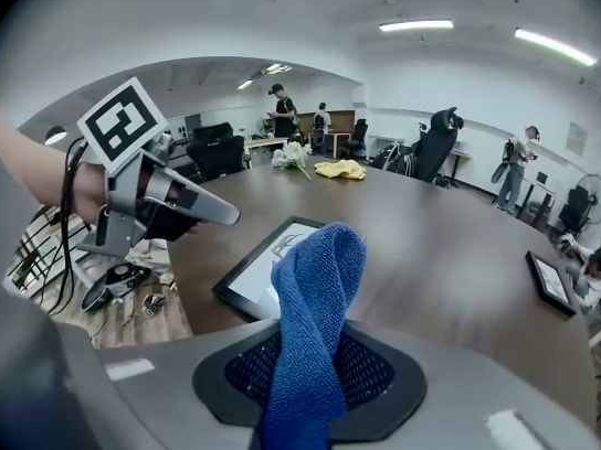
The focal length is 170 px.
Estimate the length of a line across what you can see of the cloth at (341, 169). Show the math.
Actual span ≈ 18.5 cm
Edges: (315, 169), (365, 169)
Span in pixels = 365 - 315 = 50 px
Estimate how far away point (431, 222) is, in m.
0.327
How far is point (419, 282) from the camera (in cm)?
20.4
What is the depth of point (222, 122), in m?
1.101
